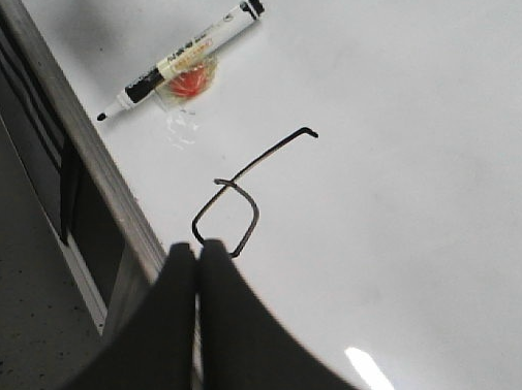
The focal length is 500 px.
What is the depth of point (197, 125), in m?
0.359
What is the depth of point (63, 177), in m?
0.635
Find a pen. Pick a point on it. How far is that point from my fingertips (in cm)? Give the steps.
Where the fingertips would meet: at (202, 279), depth ≈ 11.7 cm
Pen: at (247, 12), depth ≈ 34.7 cm
Ahead = object depth - fingertip depth = 34.7 - 11.7 = 23.0 cm
Right of the fingertips ≈ 3.2 cm
Down from the fingertips ≈ -12.0 cm
Straight-line distance = √(ahead² + right² + down²) = √(23.0² + 3.2² + (-12.0)²) = 26.1 cm
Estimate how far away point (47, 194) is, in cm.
74.2
